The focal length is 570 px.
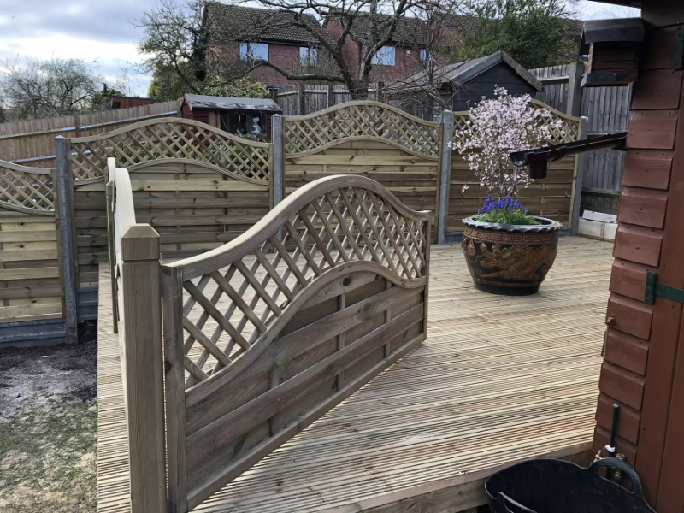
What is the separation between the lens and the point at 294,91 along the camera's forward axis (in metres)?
13.0

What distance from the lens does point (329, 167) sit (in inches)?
243

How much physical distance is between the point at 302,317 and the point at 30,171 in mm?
3925

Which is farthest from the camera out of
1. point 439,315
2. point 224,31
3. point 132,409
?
point 224,31

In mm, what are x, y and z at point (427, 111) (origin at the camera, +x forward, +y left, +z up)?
(9891, -1471, 2505)

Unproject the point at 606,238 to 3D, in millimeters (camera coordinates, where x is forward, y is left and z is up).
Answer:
(7387, -3416, 237)

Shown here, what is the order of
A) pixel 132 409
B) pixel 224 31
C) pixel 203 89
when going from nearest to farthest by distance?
pixel 132 409, pixel 224 31, pixel 203 89

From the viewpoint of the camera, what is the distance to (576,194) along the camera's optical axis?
741 cm

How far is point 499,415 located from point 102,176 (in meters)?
4.25

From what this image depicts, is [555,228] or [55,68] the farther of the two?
[55,68]

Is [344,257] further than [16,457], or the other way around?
[16,457]

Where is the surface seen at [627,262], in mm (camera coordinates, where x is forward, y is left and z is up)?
(2064, -1029, -23)

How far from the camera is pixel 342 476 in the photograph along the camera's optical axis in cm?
197

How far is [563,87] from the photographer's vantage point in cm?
887

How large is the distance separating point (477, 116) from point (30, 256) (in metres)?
4.34

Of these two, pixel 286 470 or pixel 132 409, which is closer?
pixel 132 409

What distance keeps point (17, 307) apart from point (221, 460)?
4224 millimetres

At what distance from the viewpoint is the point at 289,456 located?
210 cm

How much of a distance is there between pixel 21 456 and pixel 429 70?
8139mm

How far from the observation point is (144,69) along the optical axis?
15773mm

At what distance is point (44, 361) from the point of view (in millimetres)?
5047

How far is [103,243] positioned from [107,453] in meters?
3.69

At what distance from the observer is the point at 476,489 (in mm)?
2016
